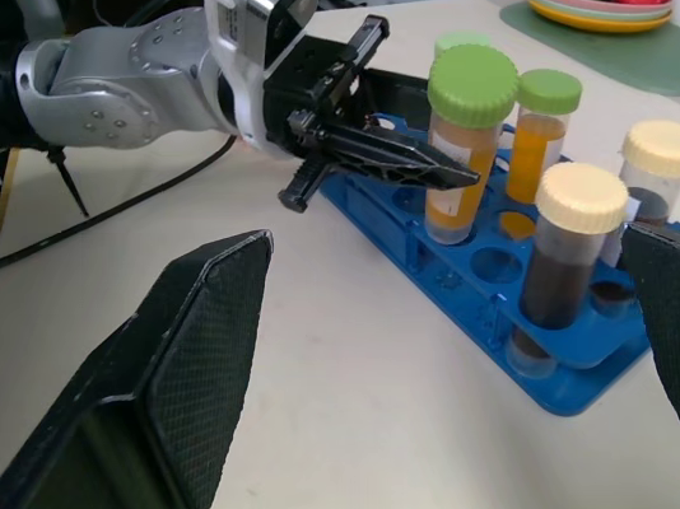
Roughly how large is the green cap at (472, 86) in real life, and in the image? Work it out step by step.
Real span ≈ 3.8 cm
Edge pixels: (429, 80), (516, 92)
Span in the image = sqrt((516 - 429)^2 + (92 - 80)^2) = 88 px
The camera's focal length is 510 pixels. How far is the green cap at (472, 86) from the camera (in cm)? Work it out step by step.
Distance from the camera = focal length * real span / span in the image = 510 * 3.8 / 88 = 22.0 cm
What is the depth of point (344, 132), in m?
0.240
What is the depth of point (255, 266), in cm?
9.1
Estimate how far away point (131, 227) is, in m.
0.341
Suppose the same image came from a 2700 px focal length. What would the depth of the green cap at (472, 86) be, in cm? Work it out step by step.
Distance from the camera = focal length * real span / span in the image = 2700 * 3.8 / 88 = 116.6 cm
